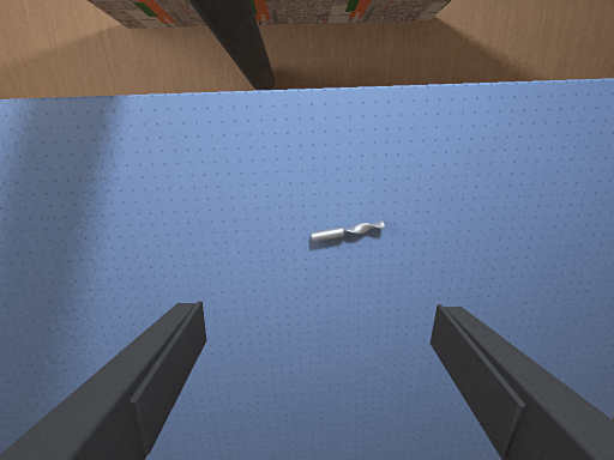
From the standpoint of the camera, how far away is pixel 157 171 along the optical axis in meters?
0.297

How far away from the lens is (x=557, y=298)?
36.8 centimetres

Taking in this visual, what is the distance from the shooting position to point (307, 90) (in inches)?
10.96

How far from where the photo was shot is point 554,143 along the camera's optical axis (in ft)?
0.999

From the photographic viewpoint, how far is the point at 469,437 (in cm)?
44.5

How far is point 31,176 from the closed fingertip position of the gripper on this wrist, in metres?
0.371

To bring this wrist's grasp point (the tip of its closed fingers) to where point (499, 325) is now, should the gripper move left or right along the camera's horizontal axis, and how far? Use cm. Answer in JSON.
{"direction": "right", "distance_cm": 26.4}

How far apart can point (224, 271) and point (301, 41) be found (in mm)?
992

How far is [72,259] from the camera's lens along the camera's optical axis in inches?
12.74

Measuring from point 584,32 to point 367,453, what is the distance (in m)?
1.566

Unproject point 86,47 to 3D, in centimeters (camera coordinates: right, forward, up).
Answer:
(-78.8, 96.9, 65.5)

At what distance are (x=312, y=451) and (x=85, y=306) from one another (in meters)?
0.403

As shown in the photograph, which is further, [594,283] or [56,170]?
[594,283]

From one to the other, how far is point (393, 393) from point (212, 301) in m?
0.303

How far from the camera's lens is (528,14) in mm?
993

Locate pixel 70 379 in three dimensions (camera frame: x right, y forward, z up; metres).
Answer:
(-0.330, 0.377, -0.208)

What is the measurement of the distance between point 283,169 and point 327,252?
0.370 ft

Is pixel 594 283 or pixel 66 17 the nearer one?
pixel 594 283

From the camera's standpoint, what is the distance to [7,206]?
11.88 inches

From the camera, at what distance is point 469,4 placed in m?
0.976

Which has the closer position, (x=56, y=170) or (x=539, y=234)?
(x=56, y=170)

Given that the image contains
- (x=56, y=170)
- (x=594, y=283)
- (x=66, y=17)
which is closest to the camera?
(x=56, y=170)

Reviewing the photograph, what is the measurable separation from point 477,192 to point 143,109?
380 mm

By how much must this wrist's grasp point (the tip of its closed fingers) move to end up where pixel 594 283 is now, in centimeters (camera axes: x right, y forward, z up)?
(38.1, 26.3, -3.7)

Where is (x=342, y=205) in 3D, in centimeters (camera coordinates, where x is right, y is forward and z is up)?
(4.1, 31.7, 2.9)

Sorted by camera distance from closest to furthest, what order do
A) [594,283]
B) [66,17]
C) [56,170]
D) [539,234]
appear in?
[56,170] → [539,234] → [594,283] → [66,17]

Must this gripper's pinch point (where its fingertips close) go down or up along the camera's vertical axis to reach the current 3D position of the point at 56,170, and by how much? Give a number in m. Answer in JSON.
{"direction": "up", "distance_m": 0.098}
